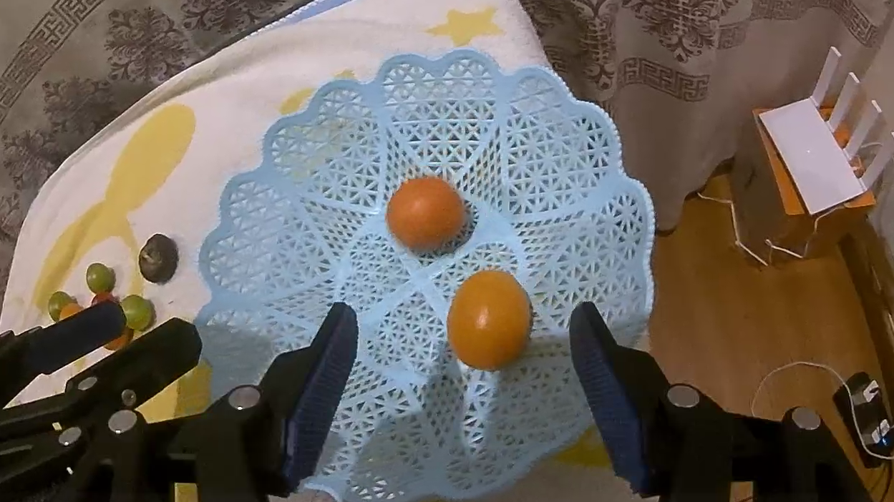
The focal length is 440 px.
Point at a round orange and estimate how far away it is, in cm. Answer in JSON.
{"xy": [490, 312], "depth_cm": 17.5}
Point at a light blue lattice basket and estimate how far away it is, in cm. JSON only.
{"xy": [422, 425], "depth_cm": 17.8}
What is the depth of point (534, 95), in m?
0.204
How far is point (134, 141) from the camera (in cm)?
41.1
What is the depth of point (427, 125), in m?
0.243
